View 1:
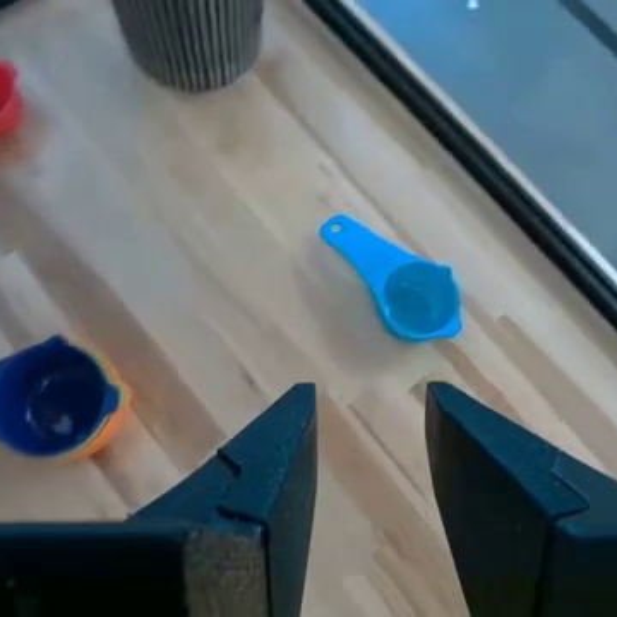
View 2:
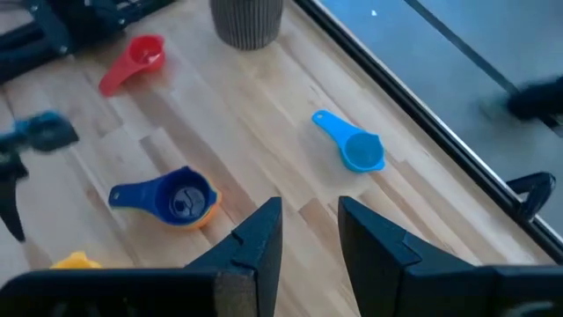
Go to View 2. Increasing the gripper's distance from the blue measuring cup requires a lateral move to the right.
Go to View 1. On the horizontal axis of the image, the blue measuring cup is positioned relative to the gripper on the right.
